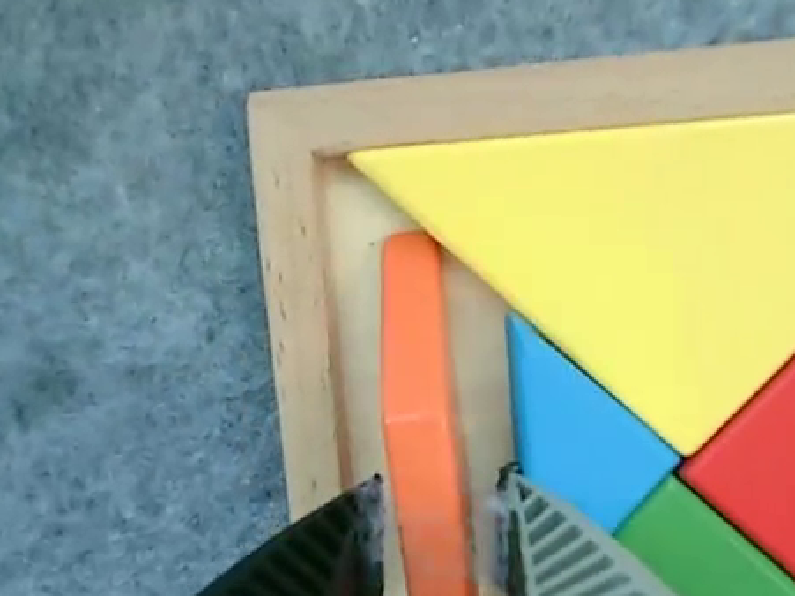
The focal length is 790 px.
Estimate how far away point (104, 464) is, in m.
0.14
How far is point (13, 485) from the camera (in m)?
0.14
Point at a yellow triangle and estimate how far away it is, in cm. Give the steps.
Pixel: (679, 254)
Endpoints: (666, 125), (694, 450)
Apparent size = √((694 − 666)² + (450 − 125)²) = 326 px
Real size ≈ 4.8 cm
Distance from the camera = focal length × real size ÷ apparent size = 790 × 4.8 ÷ 326 = 11.6 cm
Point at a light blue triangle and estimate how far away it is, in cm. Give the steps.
Pixel: (586, 448)
Endpoints: (522, 471), (597, 385)
Apparent size = √((597 − 522)² + (471 − 385)²) = 114 px
Real size ≈ 1.8 cm
Distance from the camera = focal length × real size ÷ apparent size = 790 × 1.8 ÷ 114 = 12.5 cm
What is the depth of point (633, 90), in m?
0.11
